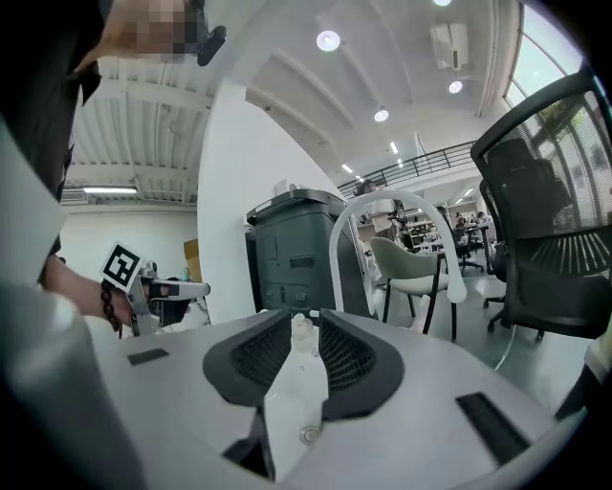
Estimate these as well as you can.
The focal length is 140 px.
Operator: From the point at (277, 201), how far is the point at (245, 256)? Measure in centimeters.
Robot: Approx. 38.9 centimeters.
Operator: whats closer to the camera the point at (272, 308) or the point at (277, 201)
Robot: The point at (277, 201).
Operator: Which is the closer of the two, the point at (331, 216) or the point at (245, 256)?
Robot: The point at (331, 216).
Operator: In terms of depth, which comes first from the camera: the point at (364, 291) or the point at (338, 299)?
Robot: The point at (338, 299).
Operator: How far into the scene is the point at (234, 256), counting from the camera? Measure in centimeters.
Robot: Approx. 73.6 centimeters.
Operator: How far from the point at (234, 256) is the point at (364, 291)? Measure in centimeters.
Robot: Approx. 75.6 centimeters.
